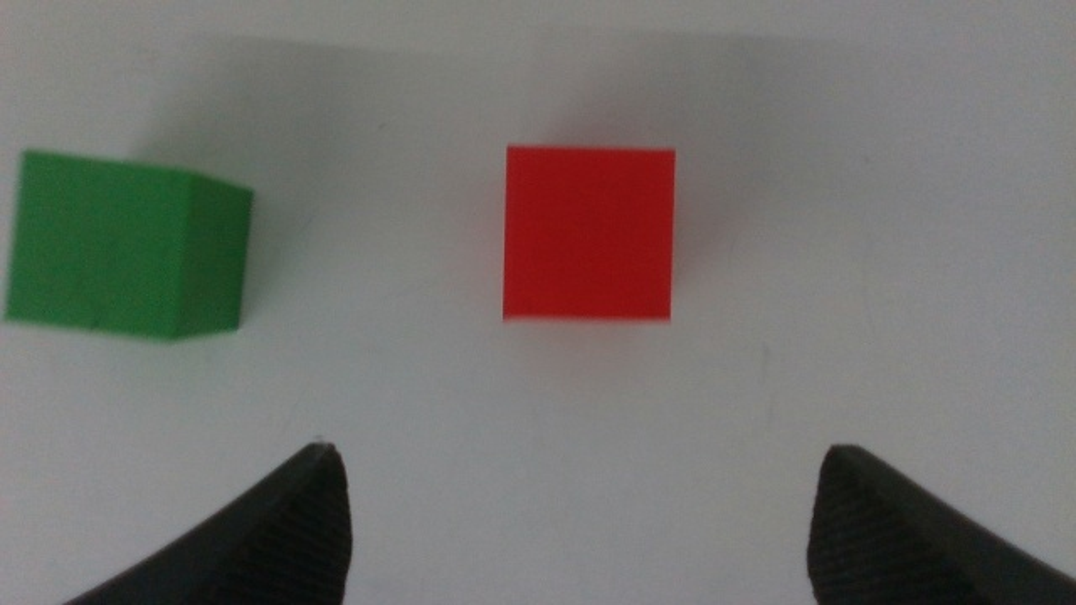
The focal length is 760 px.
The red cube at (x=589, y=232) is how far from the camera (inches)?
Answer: It's 8.6 in away.
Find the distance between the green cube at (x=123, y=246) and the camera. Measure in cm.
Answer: Maybe 22.2 cm.
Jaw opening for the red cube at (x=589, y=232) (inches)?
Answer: 1.9 in or so.
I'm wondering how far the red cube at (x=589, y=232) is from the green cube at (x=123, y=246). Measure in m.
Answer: Estimated: 0.135 m.
